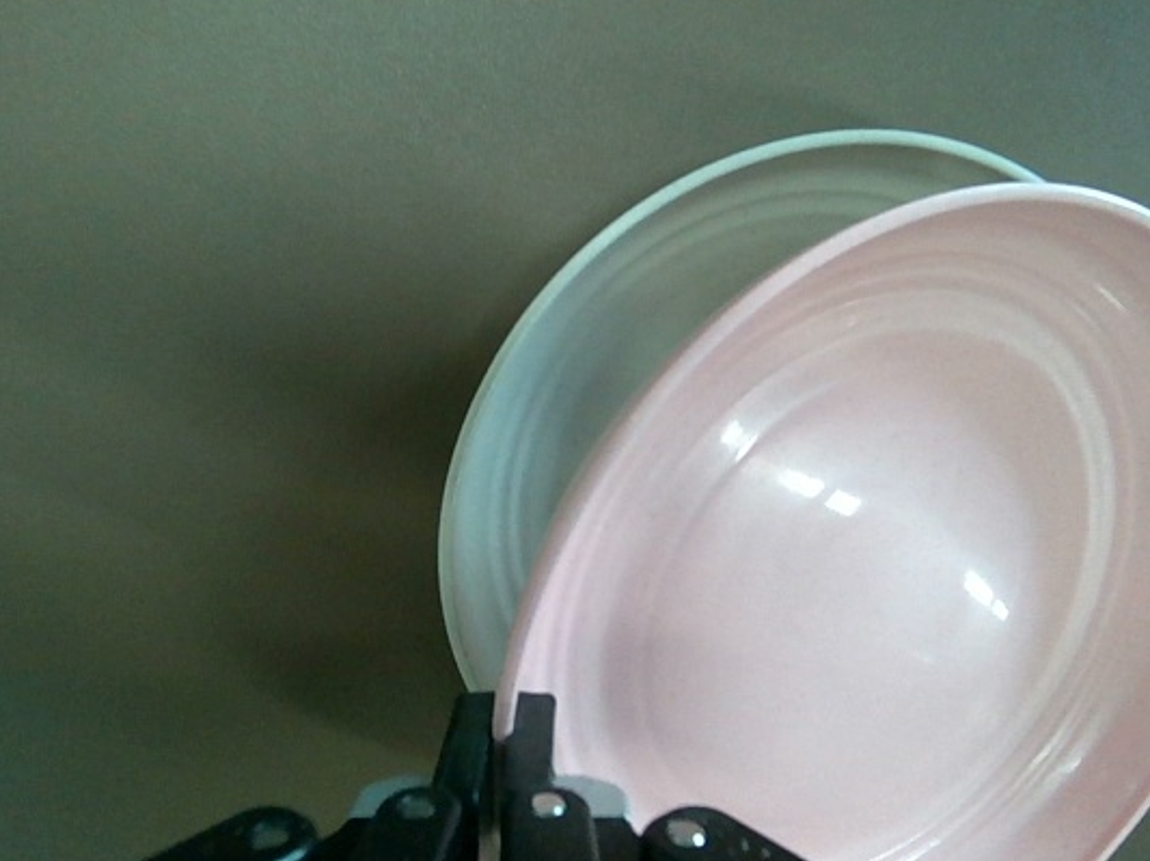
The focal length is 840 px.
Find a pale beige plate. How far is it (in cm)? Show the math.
Position in the image: (562, 395)
Endpoints: (438, 558), (902, 132)
Size in the image = sqrt((902 - 438)^2 + (558 - 132)^2) = 630 px
Actual size ≈ 15.5 cm
Depth = focal length * actual size / size in the image = 840 * 15.5 / 630 = 20.7 cm
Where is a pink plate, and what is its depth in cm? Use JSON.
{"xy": [892, 572], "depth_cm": 17.3}
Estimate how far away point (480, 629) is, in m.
0.21
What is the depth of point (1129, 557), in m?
0.18
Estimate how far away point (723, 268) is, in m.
0.20
